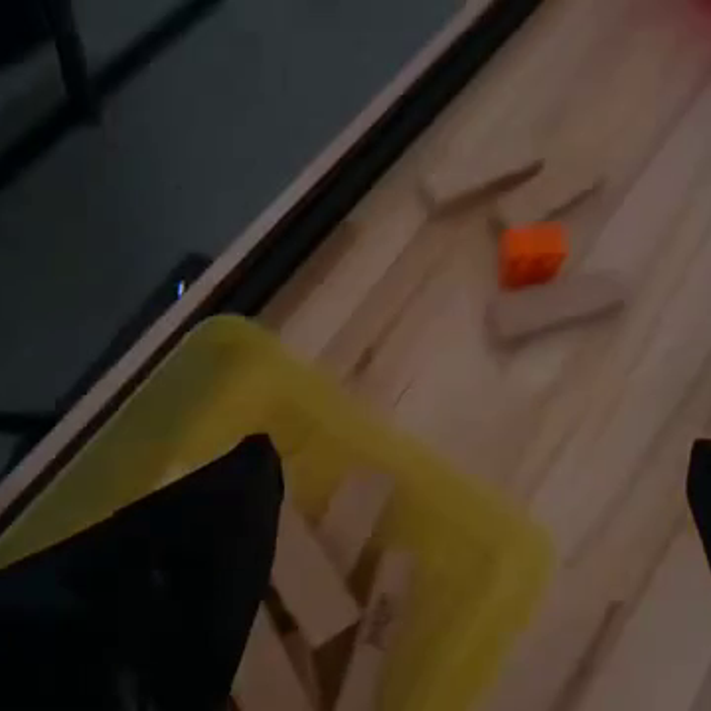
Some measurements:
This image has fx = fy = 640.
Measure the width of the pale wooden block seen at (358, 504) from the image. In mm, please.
23 mm.
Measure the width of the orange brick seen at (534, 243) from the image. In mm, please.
36 mm.
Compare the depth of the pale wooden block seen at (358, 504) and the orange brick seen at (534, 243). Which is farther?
The orange brick.
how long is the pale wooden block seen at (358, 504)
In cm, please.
4.2 cm.
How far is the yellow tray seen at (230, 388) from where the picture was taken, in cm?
32.6 cm.
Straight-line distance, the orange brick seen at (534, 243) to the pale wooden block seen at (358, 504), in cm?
16.7 cm.
